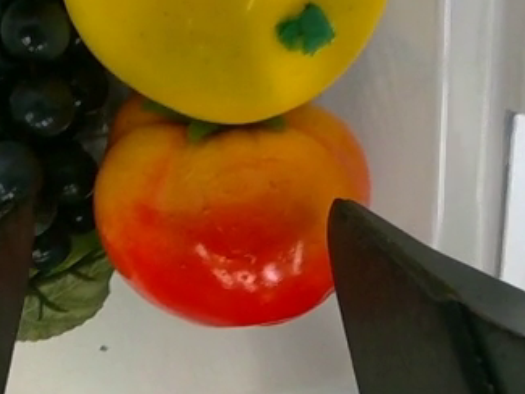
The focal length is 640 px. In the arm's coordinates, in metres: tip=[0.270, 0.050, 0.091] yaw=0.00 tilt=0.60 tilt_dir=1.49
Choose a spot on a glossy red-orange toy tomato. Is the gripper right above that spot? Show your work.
Glossy red-orange toy tomato: pixel (209, 222)
Going straight down, the gripper lands at: (175, 195)
Error right in the image: about 0.008 m
Error up in the image: about -0.006 m
Image right, in the arm's axes = (cos(yaw), sin(yaw)) = (cos(0.00), sin(0.00)) = (1.000, 0.000)
Image up, in the arm's axes = (-sin(yaw), cos(yaw)) = (0.000, 1.000)
Move = error right * image right + error up * image up = 0.008 * (1.000, 0.000) + (-0.006) * (0.000, 1.000) = (0.008, -0.006) m
Goal = tip + move = (0.270, 0.050) + (0.008, -0.006) = (0.278, 0.044) m
Length of the move = sqrt(0.008^2 + (-0.006)^2) = 0.010 m
Lined up (within 0.02 m)? 0.010 < 0.02, so yes
